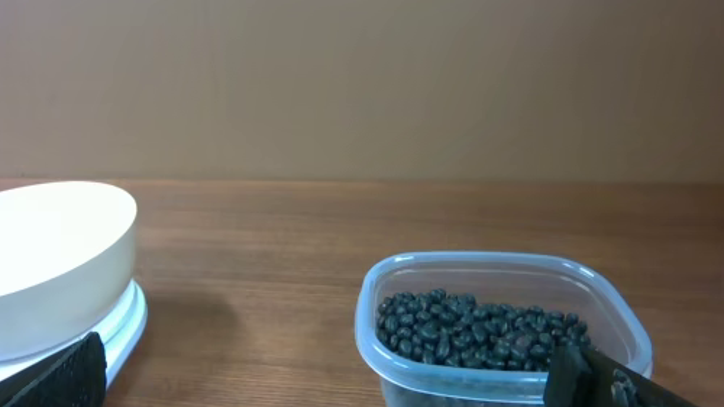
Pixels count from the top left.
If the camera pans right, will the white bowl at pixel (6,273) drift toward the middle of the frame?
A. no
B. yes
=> A
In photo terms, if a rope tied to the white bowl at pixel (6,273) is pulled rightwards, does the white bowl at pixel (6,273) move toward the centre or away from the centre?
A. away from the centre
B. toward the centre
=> B
